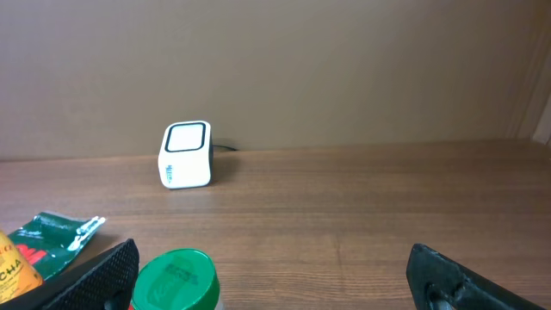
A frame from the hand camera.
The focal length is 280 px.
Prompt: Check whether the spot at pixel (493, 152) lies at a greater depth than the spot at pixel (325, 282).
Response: yes

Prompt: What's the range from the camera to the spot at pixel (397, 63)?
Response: In camera coordinates, the spot at pixel (397, 63) has a depth of 55.3 centimeters.

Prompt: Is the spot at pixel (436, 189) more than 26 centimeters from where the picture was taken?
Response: yes

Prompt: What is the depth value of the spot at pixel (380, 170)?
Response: Looking through the camera, the spot at pixel (380, 170) is about 52.1 centimeters away.

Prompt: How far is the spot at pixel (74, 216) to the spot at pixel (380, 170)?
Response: A string stretched from the spot at pixel (74, 216) to the spot at pixel (380, 170) would measure 53.3 centimeters.

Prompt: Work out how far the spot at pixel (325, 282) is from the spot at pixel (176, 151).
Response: Measured point to point, the spot at pixel (325, 282) and the spot at pixel (176, 151) are 33.7 centimeters apart.

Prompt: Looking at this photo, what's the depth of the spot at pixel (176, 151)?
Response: The spot at pixel (176, 151) appears at a camera distance of 50.1 centimeters.

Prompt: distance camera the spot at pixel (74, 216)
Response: The spot at pixel (74, 216) has a depth from the camera of 44.7 centimeters.

